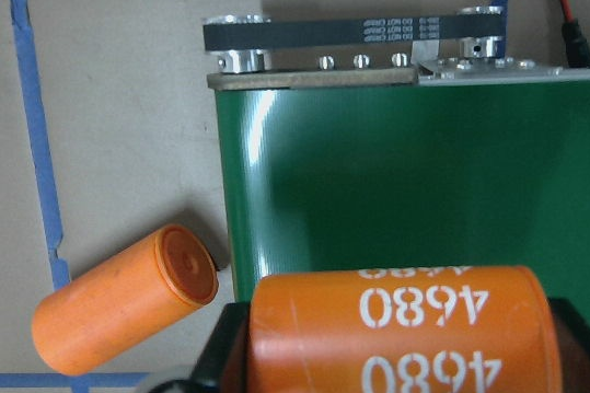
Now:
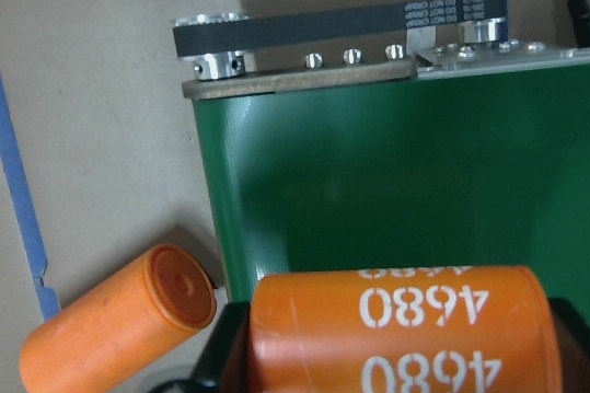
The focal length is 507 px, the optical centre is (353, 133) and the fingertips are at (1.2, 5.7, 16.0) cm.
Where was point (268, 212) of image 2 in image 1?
[276, 200]
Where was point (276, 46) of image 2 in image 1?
[293, 48]
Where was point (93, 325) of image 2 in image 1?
[103, 294]
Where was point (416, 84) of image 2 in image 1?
[417, 89]
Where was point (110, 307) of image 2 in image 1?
[120, 278]
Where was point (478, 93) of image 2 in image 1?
[473, 101]
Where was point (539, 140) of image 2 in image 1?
[526, 147]
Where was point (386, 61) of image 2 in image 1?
[392, 68]
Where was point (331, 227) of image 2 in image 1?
[333, 217]
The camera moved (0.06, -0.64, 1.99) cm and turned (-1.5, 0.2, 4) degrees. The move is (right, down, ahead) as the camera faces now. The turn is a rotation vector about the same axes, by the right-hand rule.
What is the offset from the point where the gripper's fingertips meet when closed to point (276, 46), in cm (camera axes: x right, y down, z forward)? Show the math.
In image 1: (293, 48)
Lens distortion: small
Corrected for the turn = (293, 48) rotated by (1.5, -0.2, -4) degrees = (285, 39)
Disparity in x = 285 - 276 = 9 px, too small to triangulate
Depth by eye ≈ 17.3 cm
Right of the camera = (x - centre x) × depth / focal length = (276 - 353) × 17.3 / 507 = -2.6 cm
Down from the camera = (y - centre y) × depth / focal length = (46 - 133) × 17.3 / 507 = -3.0 cm
From the fingertips = (right, down, depth) - fingertips = (-2.6, -3.0, 17.3) - (1.2, 5.7, 16.0) = (-3.8, -8.7, 1.3) cm
Between the fingers? no
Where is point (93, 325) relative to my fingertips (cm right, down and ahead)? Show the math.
In image 1: (103, 294)
Lens distortion: small
Corrected for the turn = (103, 294) rotated by (1.5, -0.2, -4) degrees = (114, 297)
Disparity in y = 297 - 325 = -28 px
Pixels from centre = 297 - 133 = 164 px
Depth = (focal length × move down - pixels from centre × move ahead) / disparity = (507 × (-0.64) - 164 × 1.99) / (-28) = (-324.48 - 326.36) / (-28) = -650.84 / (-28) = 23.2 cm
Right of the camera = (x - centre x) × depth / focal length = (93 - 353) × 23.2 / 507 = -11.9 cm
Down from the camera = (y - centre y) × depth / focal length = (325 - 133) × 23.2 / 507 = 8.8 cm
From the fingertips = (right, down, depth) - fingertips = (-11.9, 8.8, 23.2) - (1.2, 5.7, 16.0) = (-13.1, 3.1, 7.2) cm
Between the fingers? no
